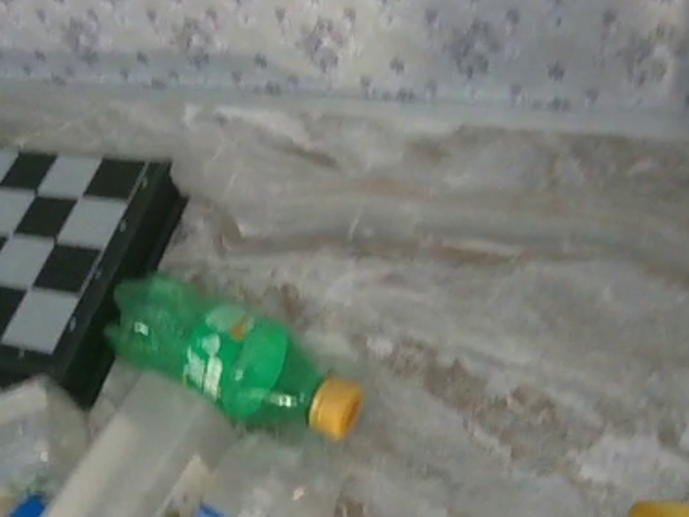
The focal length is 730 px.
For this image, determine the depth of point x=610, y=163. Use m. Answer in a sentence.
The distance from the camera to point x=610, y=163 is 0.501 m.

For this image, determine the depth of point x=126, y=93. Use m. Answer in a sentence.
The distance from the camera to point x=126, y=93 is 0.644 m.

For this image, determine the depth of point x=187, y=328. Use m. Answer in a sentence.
The distance from the camera to point x=187, y=328 is 0.400 m.

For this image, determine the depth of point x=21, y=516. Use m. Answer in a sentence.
The distance from the camera to point x=21, y=516 is 0.375 m.

